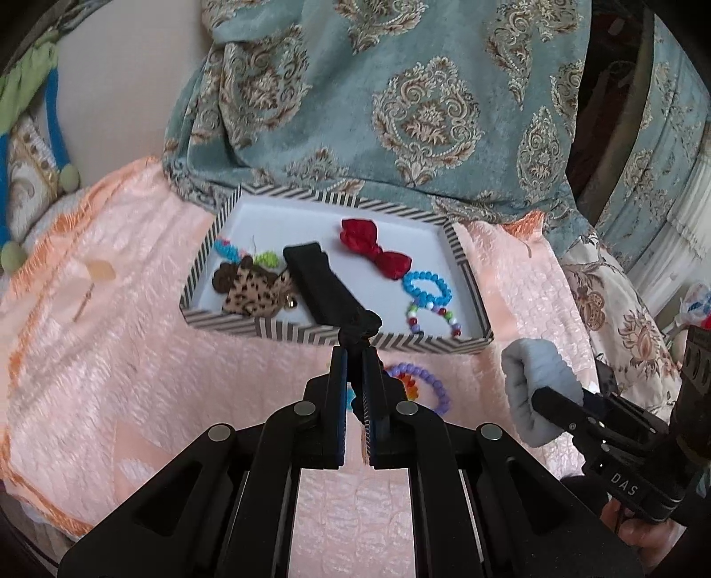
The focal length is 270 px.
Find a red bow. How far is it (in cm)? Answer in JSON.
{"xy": [359, 235], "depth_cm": 35.3}
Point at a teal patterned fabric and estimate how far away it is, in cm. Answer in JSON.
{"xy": [440, 105], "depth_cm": 39.4}
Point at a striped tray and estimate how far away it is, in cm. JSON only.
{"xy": [305, 332], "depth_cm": 24.4}
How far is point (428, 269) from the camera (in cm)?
37.3
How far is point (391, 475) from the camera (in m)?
0.190
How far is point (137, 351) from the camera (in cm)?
20.4
